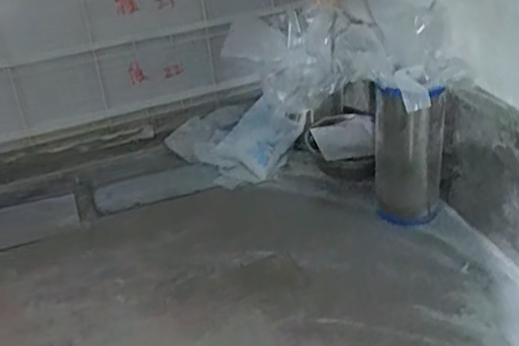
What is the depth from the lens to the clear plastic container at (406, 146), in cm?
81.2
